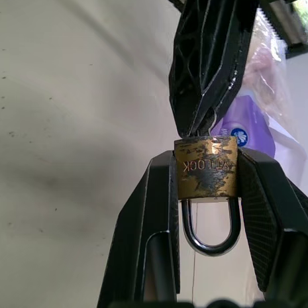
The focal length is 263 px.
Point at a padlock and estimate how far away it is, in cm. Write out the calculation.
Location: (207, 165)
Edge pixels: (205, 136), (210, 255)
Size in pixels = √((210 − 205)² + (255 − 136)²) = 119 px
Real size ≈ 4.3 cm
Depth = focal length × real size ÷ size in pixels = 263 × 4.3 ÷ 119 = 9.5 cm
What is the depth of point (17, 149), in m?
0.146
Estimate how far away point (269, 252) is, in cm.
6.4
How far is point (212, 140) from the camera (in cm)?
9.4
